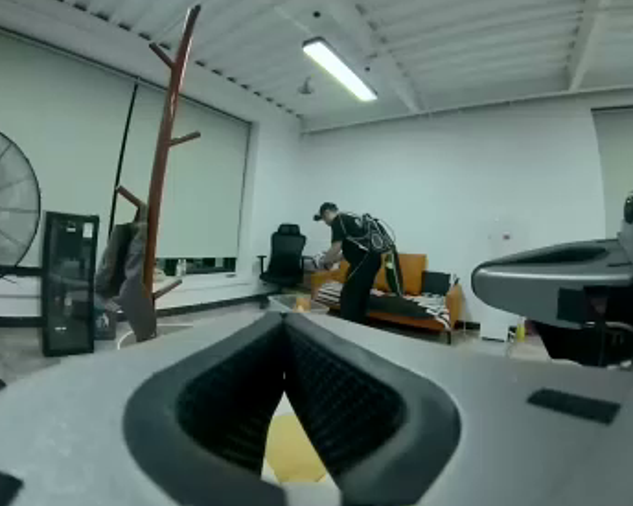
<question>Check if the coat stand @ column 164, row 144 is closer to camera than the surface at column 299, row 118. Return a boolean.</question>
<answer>True</answer>
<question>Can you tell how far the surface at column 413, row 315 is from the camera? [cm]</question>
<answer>291.5 centimetres</answer>
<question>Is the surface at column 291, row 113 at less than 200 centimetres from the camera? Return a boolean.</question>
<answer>False</answer>
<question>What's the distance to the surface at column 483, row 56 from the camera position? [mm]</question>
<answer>2100 millimetres</answer>
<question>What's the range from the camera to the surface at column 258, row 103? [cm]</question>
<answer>328.4 centimetres</answer>
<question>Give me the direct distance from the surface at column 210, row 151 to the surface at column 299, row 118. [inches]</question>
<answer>66.4 inches</answer>
